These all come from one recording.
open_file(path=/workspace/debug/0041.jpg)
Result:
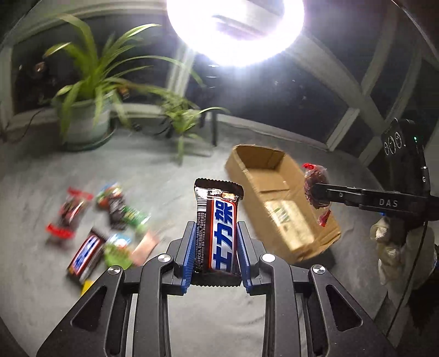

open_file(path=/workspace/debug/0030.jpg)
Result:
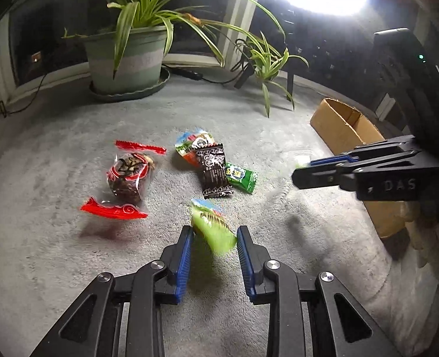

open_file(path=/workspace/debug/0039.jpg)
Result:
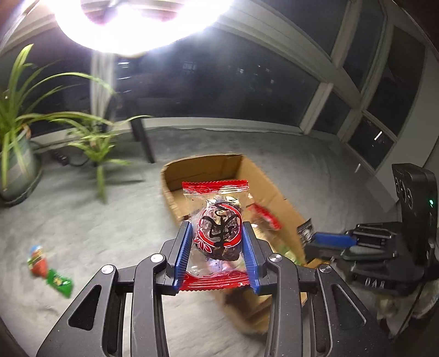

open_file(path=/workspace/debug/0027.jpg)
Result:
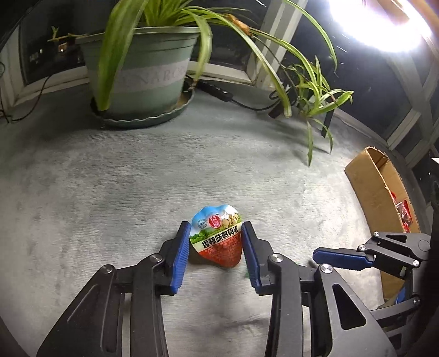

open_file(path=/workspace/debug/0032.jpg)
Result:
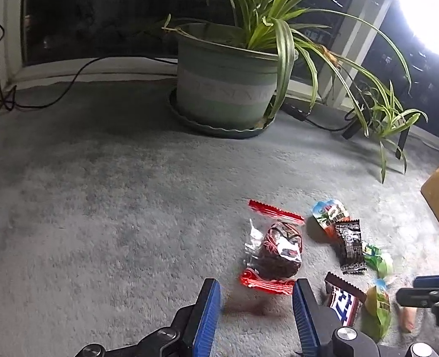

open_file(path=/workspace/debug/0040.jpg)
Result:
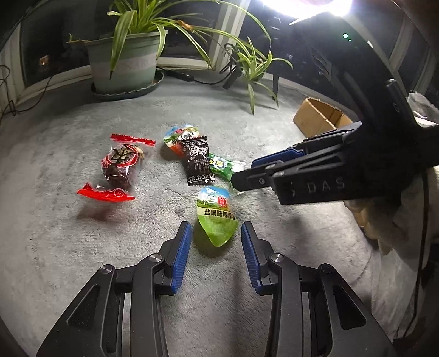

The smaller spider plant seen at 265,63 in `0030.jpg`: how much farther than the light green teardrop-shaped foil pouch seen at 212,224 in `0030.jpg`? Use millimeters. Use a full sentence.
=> The difference in camera distance, the smaller spider plant seen at 265,63 in `0030.jpg` minus the light green teardrop-shaped foil pouch seen at 212,224 in `0030.jpg`, is 141 mm.
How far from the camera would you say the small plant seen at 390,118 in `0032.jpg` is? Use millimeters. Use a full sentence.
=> The scene depth at the small plant seen at 390,118 in `0032.jpg` is 293 mm.
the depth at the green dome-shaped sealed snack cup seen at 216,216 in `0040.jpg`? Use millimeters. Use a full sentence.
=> The green dome-shaped sealed snack cup seen at 216,216 in `0040.jpg` is at a depth of 133 mm.
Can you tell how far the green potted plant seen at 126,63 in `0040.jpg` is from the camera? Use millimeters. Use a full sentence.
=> The z-distance from the camera to the green potted plant seen at 126,63 in `0040.jpg` is 186 mm.
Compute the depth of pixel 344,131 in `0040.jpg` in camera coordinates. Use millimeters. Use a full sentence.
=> The camera's distance to pixel 344,131 in `0040.jpg` comes out to 106 mm.
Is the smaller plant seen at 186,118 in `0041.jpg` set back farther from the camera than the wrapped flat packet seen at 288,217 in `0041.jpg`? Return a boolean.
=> true
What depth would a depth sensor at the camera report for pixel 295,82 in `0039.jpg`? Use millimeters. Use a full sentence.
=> The depth of pixel 295,82 in `0039.jpg` is 565 mm.
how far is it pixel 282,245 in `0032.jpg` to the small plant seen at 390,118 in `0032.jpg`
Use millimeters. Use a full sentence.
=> Measured in 3D, the distance from pixel 282,245 in `0032.jpg` to the small plant seen at 390,118 in `0032.jpg` is 258 mm.
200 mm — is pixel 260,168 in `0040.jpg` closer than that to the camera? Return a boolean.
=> true
